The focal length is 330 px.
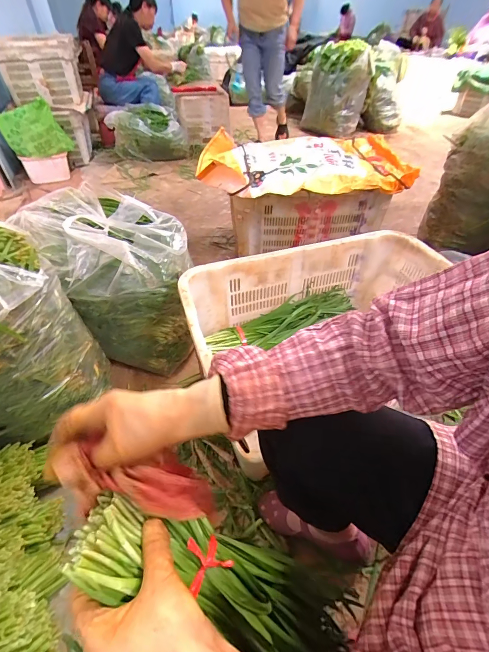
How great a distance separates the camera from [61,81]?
1914mm

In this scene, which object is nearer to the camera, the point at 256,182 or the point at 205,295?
the point at 205,295

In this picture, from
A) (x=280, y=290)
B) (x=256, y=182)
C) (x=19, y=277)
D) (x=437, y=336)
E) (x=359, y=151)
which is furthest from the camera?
(x=359, y=151)

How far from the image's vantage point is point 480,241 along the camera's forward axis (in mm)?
1355

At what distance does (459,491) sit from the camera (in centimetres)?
36.5

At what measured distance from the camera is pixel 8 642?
51.7cm

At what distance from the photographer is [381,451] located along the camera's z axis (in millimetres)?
476

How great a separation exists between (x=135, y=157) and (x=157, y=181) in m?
0.33

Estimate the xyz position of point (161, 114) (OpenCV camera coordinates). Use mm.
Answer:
(-565, -1439, 2218)

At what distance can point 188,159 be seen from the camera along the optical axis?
2.28 meters

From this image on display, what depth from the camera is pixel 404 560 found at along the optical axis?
0.35 m

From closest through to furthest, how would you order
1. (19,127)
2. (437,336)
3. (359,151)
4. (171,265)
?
(437,336), (171,265), (359,151), (19,127)

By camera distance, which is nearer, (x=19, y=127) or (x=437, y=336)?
(x=437, y=336)

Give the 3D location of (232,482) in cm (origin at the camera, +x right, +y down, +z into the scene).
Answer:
(-3.0, 37.3, 77.7)

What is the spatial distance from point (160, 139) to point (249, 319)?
176.5cm

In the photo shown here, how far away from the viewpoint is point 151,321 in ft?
2.92

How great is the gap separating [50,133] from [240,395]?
2.27 meters

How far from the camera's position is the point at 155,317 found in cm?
88.9

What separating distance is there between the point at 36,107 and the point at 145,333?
1733 mm

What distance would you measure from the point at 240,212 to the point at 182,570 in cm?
114.7

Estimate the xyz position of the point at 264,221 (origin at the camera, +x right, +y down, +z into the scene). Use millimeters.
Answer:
(75, -402, 1253)

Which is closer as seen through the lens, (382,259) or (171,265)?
(171,265)

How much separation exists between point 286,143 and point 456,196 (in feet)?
2.32
